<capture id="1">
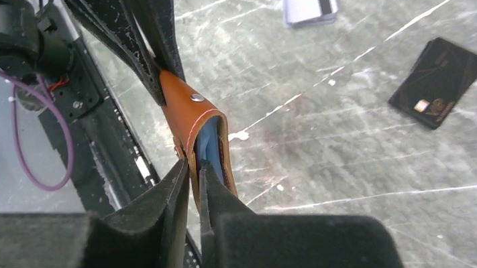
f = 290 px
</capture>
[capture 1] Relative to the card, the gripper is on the left.
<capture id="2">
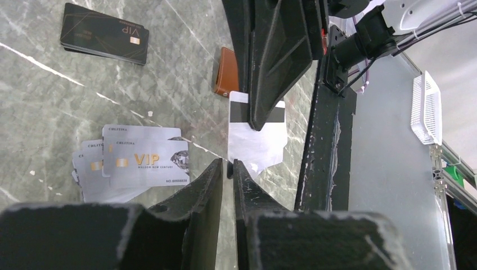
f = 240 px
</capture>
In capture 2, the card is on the left.
